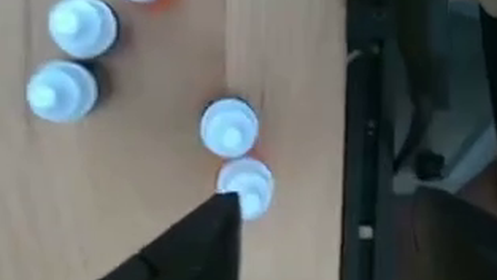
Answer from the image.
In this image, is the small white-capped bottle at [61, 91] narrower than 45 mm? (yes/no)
Yes

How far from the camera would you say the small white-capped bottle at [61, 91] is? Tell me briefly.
It's 141 mm away.

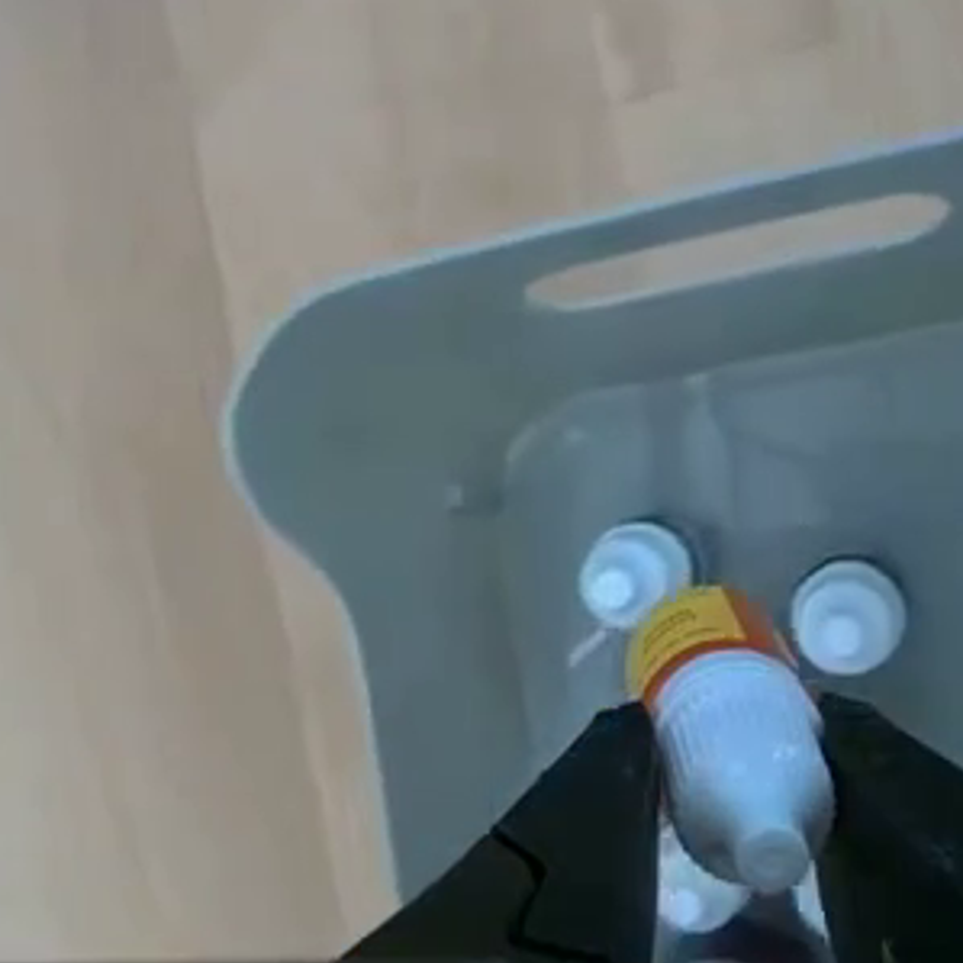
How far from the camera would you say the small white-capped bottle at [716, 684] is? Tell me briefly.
It's 95 mm away.

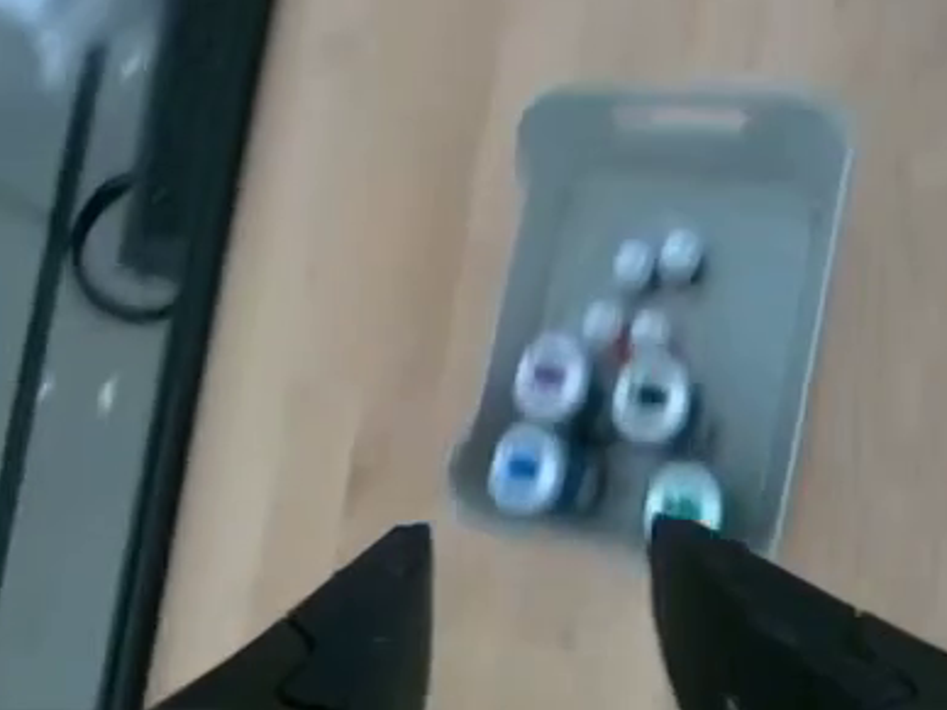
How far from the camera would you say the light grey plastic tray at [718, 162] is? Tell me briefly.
It's 372 mm away.

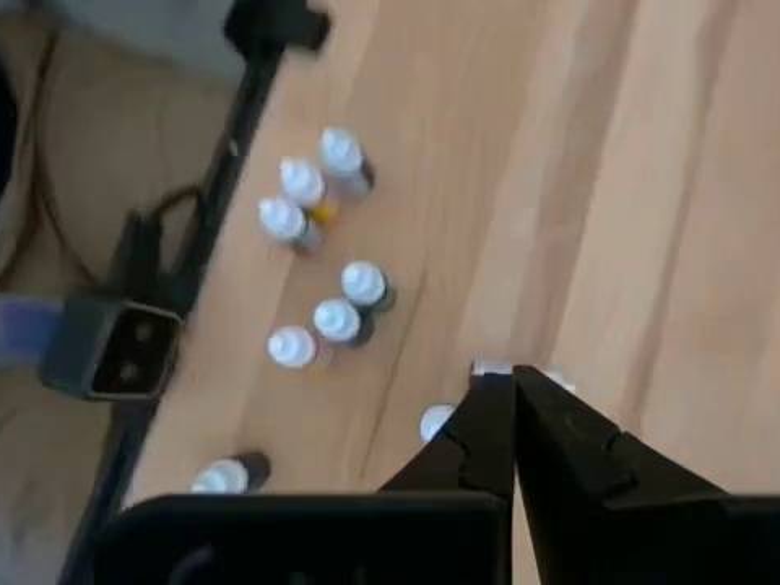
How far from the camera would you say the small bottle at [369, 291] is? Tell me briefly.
It's 228 mm away.

